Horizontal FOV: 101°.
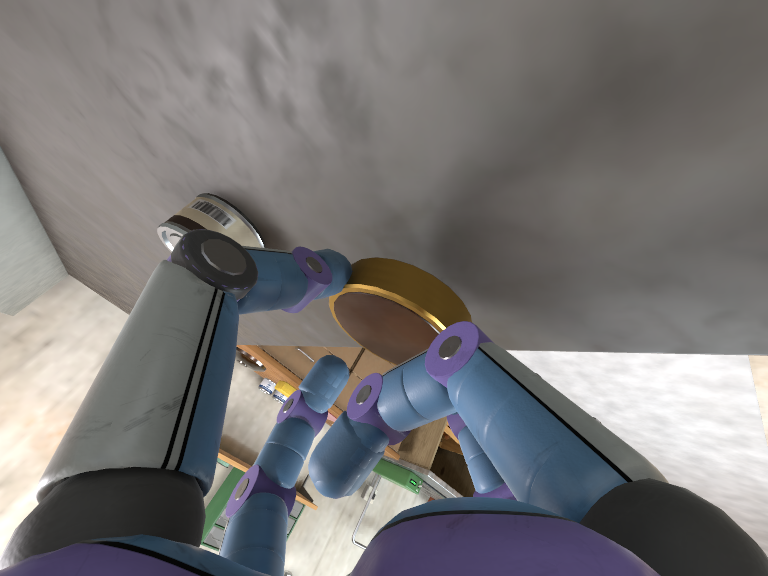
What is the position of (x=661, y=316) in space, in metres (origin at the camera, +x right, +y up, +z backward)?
(0.135, -0.014, -0.154)

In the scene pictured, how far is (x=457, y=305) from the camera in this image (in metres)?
0.14

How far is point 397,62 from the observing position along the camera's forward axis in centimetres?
12.3

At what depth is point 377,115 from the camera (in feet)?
0.47

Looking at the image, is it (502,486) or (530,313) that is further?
(530,313)

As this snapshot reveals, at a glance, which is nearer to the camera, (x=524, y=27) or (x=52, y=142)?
(x=524, y=27)

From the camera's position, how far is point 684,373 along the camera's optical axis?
59.50 inches

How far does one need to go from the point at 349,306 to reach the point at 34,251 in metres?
1.07

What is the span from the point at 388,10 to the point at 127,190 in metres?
0.36

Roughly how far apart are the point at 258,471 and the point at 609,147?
0.627ft

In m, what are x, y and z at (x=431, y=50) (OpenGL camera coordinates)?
(0.017, 0.086, -0.115)

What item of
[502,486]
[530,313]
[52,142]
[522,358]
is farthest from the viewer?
[522,358]

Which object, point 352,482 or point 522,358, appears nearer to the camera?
point 352,482

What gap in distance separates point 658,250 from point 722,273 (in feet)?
0.08

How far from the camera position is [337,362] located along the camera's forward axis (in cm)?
17.9

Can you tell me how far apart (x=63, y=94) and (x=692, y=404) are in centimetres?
244.0

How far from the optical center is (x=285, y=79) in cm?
15.2

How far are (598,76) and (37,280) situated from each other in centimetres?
147.1

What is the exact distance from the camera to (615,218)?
0.425ft

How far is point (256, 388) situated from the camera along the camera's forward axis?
5.734 feet

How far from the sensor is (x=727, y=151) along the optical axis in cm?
9.9

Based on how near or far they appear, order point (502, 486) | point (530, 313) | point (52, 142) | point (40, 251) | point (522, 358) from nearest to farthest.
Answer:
point (502, 486) → point (530, 313) → point (52, 142) → point (40, 251) → point (522, 358)

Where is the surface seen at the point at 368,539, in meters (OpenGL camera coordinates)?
(-0.102, -1.658, -2.089)
